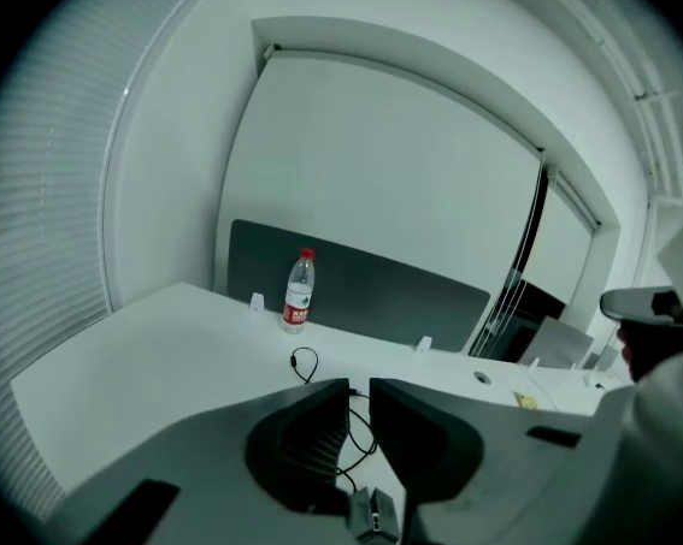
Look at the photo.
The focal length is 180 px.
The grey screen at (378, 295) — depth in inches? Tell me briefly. 19.1 inches.
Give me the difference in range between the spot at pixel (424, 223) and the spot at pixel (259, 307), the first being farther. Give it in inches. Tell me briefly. 3.8 inches more distance.
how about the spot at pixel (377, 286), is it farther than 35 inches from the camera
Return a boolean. False
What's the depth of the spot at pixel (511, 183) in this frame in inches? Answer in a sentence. The depth is 21.1 inches.
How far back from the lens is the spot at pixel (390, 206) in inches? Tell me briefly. About 23.6 inches.
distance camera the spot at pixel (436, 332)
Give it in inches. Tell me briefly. Estimated at 19.7 inches.
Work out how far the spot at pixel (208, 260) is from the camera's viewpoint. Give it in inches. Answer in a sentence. It's 26.3 inches away.
